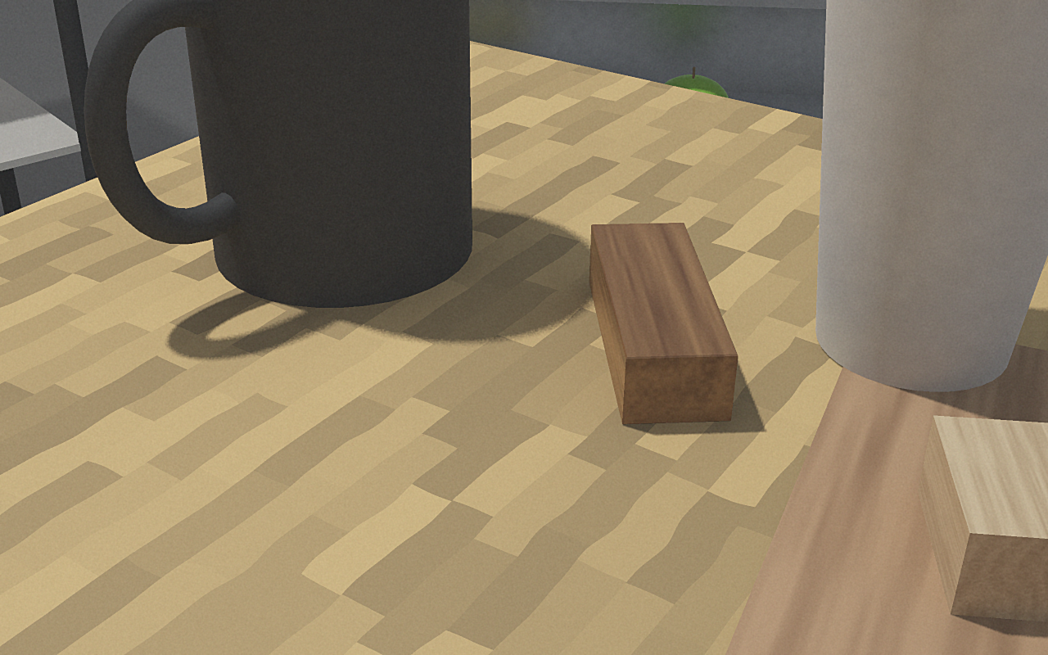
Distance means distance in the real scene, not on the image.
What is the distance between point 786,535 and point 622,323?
2.69 inches

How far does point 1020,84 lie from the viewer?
268mm

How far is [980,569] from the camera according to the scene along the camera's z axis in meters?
0.241

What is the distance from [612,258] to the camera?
338 mm

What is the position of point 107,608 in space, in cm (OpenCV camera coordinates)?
(-8.2, 5.5, 24.7)

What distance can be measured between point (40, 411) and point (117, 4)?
269.0cm

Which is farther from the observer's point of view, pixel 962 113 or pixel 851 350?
pixel 851 350

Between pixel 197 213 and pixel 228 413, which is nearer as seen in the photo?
pixel 228 413

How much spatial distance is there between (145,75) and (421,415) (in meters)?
2.229

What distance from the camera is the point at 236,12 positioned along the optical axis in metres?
0.314

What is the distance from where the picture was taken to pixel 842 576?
256 mm

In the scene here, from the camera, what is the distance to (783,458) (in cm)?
29.2

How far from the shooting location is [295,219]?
0.339 m

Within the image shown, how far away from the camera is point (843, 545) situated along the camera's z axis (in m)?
0.265

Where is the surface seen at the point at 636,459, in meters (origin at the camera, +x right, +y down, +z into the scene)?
(0.026, 0.031, 0.291)

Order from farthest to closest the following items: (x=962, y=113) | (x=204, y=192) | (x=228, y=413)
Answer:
(x=204, y=192) → (x=228, y=413) → (x=962, y=113)

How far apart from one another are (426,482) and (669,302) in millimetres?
79
